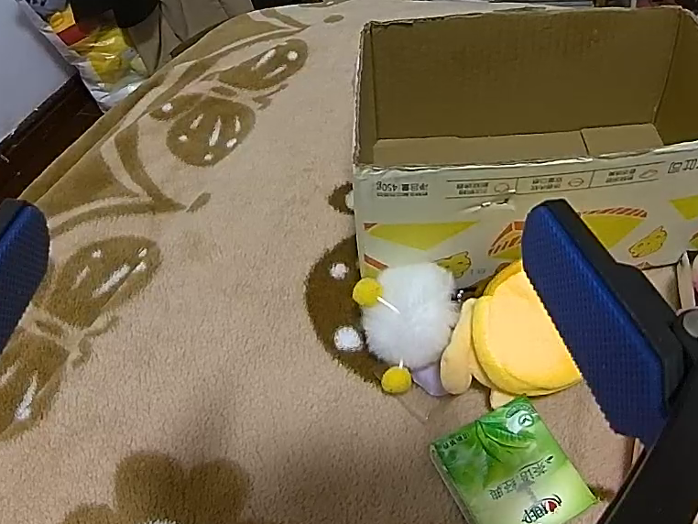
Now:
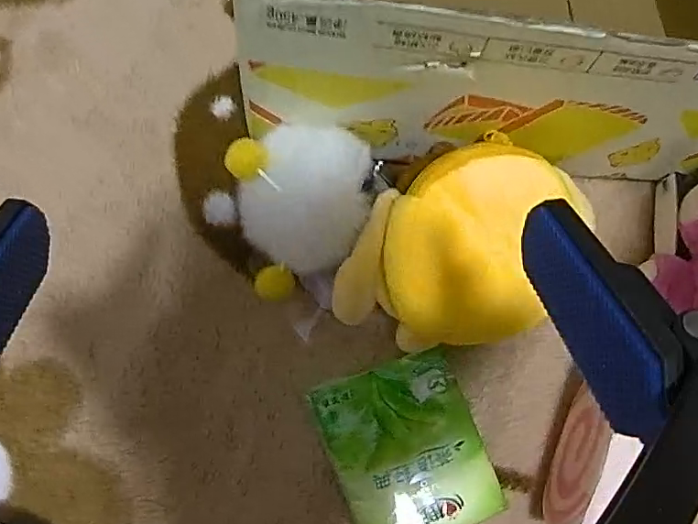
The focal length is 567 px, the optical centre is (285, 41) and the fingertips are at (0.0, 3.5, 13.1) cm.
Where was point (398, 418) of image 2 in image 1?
[501, 447]
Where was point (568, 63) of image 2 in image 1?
[574, 184]
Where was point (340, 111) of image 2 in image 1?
[428, 251]
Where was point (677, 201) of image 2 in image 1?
[690, 269]
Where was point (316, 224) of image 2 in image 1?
[423, 327]
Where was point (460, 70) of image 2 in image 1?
[504, 205]
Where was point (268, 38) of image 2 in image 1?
[378, 204]
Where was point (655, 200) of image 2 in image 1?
[677, 276]
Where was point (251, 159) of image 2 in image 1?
[372, 290]
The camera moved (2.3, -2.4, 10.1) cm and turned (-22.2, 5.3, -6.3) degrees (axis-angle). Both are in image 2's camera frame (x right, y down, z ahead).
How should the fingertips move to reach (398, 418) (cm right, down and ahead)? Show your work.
In image 1: (501, 447)
Lens distortion: too large to triangulate
Estimated depth ≈ 16.0 cm
Right of the camera ≈ 3.9 cm
Down from the camera ≈ 12.9 cm
Offset = (right, down, depth) - fingertips = (3.9, 12.9, 16.0) - (0.0, 3.5, 13.1) = (3.9, 9.4, 2.9) cm
Between the fingers? no
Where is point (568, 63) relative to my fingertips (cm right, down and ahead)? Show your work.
In image 1: (574, 184)
Lens distortion: too large to triangulate
Estimated depth ≈ 17.3 cm
Right of the camera ≈ 9.5 cm
Down from the camera ≈ 0.7 cm
Offset = (right, down, depth) - fingertips = (9.5, 0.7, 17.3) - (0.0, 3.5, 13.1) = (9.5, -2.8, 4.2) cm
Between the fingers? no
